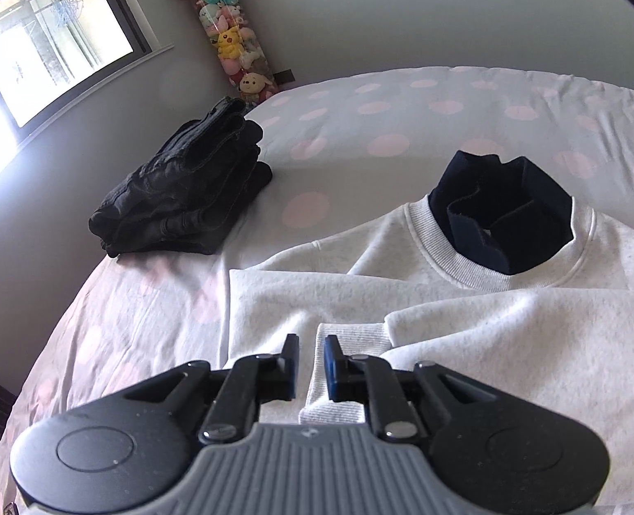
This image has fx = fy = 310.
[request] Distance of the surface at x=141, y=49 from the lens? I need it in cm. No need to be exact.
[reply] The distance between the lens and the surface at x=141, y=49 is 119cm.
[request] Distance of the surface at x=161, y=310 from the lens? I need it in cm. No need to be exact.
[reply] The distance between the lens and the surface at x=161, y=310 is 37cm.
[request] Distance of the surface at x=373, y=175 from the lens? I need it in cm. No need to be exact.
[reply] The distance between the lens and the surface at x=373, y=175 is 40cm.
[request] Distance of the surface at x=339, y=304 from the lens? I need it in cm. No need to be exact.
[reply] The distance between the lens and the surface at x=339, y=304 is 24cm.
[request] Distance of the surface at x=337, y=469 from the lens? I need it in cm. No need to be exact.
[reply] The distance between the lens and the surface at x=337, y=469 is 4cm.
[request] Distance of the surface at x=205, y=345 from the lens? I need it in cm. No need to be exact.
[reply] The distance between the lens and the surface at x=205, y=345 is 30cm.
